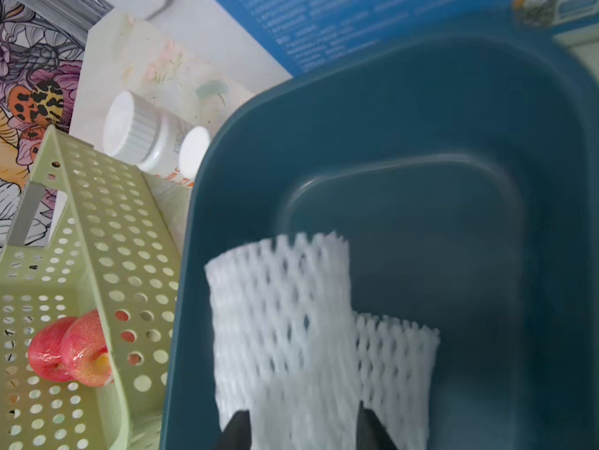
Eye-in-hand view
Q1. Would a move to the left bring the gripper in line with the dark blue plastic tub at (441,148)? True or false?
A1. false

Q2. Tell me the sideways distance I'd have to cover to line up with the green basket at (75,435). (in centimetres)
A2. About 22.5 cm left, I think.

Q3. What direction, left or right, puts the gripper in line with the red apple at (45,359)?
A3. Left, judging by the image.

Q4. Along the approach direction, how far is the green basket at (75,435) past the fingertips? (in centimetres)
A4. That'd be 12.0 cm.

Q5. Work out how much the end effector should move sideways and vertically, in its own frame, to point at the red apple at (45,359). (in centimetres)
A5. It's 25.1 cm left and 12.5 cm down.

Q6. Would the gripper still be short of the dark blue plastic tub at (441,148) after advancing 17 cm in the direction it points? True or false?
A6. false

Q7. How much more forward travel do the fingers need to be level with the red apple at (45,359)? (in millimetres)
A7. Close to 148 mm.

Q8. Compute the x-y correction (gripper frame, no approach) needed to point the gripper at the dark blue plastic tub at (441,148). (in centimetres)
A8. Shift 6.6 cm right and 6.6 cm up.

